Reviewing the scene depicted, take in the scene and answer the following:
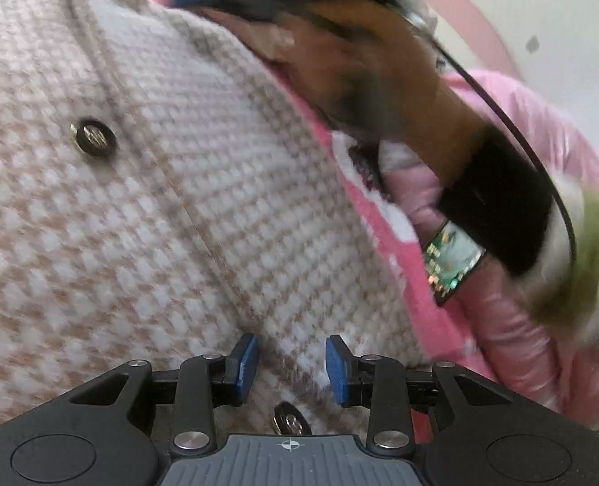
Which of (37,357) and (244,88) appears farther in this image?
(244,88)

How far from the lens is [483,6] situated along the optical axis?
1007 mm

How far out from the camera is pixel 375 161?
1.557 ft

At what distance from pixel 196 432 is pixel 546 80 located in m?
1.59

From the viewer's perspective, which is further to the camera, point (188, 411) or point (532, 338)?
point (532, 338)

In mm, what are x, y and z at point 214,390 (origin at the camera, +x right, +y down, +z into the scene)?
(-27, 47, 97)

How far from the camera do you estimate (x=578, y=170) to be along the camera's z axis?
0.34 m

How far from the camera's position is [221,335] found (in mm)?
139

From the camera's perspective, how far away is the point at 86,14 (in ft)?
0.53

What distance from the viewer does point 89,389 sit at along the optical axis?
0.07 metres

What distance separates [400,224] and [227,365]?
13.52 inches

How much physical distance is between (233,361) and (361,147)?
41.0 cm

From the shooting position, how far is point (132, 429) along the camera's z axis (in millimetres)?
57

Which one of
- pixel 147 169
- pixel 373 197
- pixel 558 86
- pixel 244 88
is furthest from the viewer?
pixel 558 86

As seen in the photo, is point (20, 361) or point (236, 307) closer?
point (20, 361)

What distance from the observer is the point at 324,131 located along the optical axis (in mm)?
394

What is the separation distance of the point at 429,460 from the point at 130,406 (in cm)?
6.8

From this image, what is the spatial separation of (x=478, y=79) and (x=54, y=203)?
51.0 centimetres

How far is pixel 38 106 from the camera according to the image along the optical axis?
10.9cm

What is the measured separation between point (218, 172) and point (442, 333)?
0.29 metres

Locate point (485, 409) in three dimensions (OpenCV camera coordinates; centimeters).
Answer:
(4.5, 3.9, 6.4)

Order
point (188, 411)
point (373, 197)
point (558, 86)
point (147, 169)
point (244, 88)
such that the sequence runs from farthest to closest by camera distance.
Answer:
point (558, 86) > point (373, 197) > point (244, 88) > point (147, 169) > point (188, 411)

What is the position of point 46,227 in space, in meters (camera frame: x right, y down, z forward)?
(-0.091, -0.007, 0.096)
